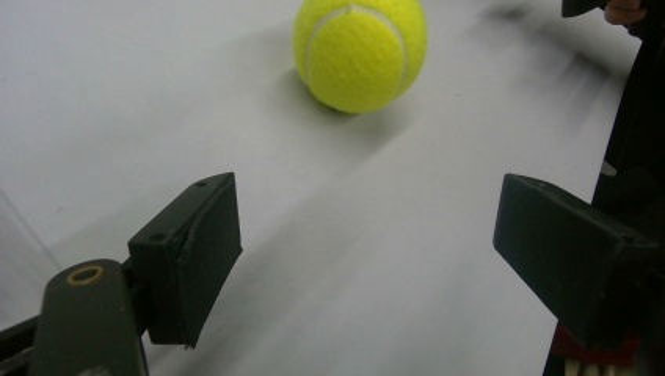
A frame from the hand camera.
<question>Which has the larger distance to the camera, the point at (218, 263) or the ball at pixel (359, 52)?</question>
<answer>Comparing how far the point at (218, 263) and the ball at pixel (359, 52) are from the camera, the farther is the ball at pixel (359, 52).</answer>
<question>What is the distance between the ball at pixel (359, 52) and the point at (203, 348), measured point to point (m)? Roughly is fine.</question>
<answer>The point at (203, 348) lies at a distance from the ball at pixel (359, 52) of about 0.13m.</answer>
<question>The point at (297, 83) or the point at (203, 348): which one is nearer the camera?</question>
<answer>Looking at the point at (297, 83) and the point at (203, 348), the camera sits closer to the point at (203, 348).</answer>
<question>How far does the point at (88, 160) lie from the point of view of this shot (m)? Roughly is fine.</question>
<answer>As far as I can tell, the point at (88, 160) is 0.13m from the camera.</answer>
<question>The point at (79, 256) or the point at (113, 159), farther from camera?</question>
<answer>Measured from the camera, the farther of the point at (79, 256) and the point at (113, 159) is the point at (113, 159).</answer>
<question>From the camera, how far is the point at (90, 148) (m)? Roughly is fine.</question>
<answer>As far as I can tell, the point at (90, 148) is 0.14m from the camera.</answer>
